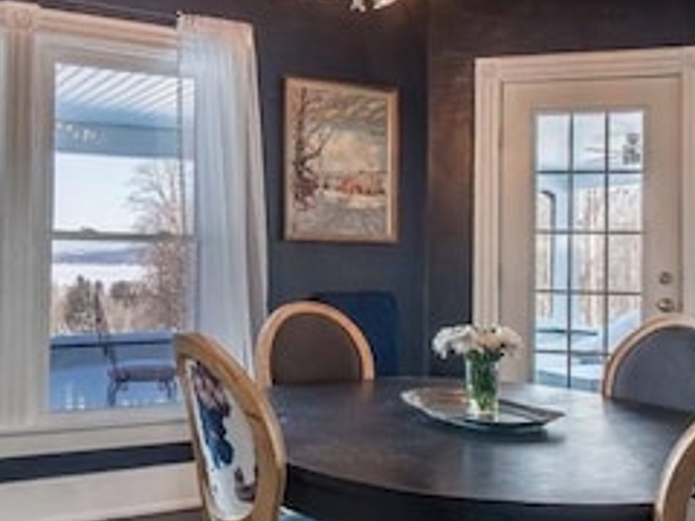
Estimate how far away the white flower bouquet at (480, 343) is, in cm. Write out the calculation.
Opposite edges: (432, 340), (520, 342)
Real size ≈ 23.0 cm
Apparent size = sqrt((520 - 432)^2 + (342 - 340)^2) = 88 px
Focal length ≈ 880 px
Distance = focal length * real size / apparent size = 880 * 23.0 / 88 = 230.0 cm
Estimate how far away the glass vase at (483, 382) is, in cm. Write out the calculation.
Opposite edges: (482, 352), (481, 421)
Real size ≈ 18.4 cm
Apparent size = sqrt((482 - 481)^2 + (421 - 352)^2) = 69 px
Distance = focal length * real size / apparent size = 880 * 18.4 / 69 = 234.7 cm
